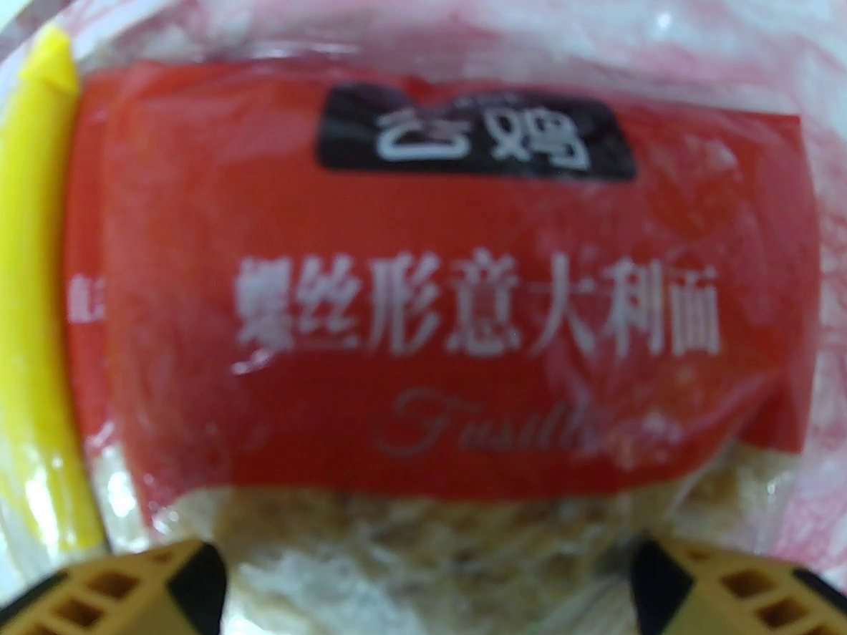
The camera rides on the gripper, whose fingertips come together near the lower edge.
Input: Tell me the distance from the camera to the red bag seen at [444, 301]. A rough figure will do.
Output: 0.07 m
